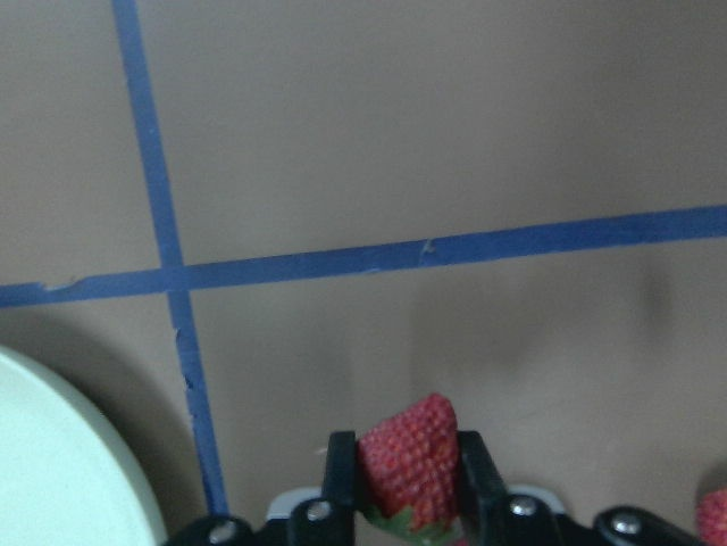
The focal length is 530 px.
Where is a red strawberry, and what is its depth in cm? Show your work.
Pixel: (410, 454)
Opposite edges: (361, 469), (456, 469)
Size in the image = 456 - 361 = 95 px
Real size: about 2.5 cm
Depth = focal length * real size / size in the image = 530 * 2.5 / 95 = 13.9 cm
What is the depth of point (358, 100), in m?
0.179
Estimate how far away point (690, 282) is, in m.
0.167
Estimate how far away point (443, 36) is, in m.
0.169
